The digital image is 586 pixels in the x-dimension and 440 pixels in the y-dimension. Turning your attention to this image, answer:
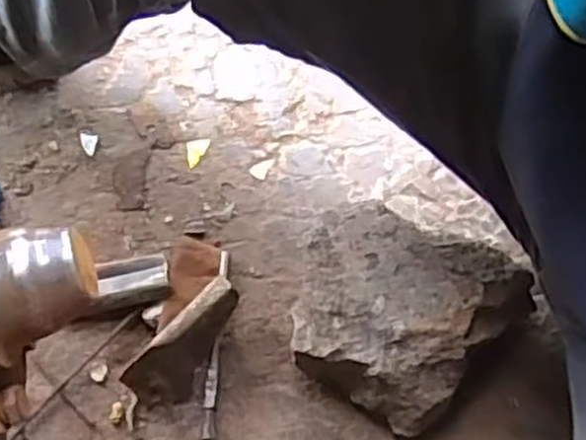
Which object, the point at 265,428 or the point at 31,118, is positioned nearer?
the point at 265,428

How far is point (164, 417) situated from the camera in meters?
0.719

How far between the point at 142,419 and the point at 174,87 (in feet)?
1.073

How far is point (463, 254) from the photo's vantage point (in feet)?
2.149

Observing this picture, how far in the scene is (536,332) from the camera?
0.717 meters

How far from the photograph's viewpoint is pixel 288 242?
2.474ft

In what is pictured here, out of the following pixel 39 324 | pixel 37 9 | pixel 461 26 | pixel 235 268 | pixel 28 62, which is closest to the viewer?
pixel 39 324

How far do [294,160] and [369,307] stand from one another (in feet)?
0.646

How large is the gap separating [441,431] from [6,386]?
0.463 metres

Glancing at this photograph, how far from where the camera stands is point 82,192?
77.6 cm

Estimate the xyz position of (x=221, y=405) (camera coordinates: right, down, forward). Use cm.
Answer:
(-6.5, 16.8, 71.3)

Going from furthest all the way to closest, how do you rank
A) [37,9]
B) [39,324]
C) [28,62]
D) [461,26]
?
1. [28,62]
2. [37,9]
3. [461,26]
4. [39,324]

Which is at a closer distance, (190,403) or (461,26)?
(461,26)

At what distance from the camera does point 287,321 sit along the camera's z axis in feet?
2.421

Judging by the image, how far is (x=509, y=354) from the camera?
71.6 centimetres

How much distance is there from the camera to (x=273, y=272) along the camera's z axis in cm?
74.9

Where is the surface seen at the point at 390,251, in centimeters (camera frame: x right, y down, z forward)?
(8.1, 2.6, 65.2)

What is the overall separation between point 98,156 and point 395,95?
381 millimetres

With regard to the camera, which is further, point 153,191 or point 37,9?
point 153,191

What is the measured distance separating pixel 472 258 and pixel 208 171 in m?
0.274

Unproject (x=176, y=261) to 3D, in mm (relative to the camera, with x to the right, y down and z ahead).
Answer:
(-110, 39, 737)

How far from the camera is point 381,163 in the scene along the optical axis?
0.768m

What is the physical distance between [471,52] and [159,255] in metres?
0.391
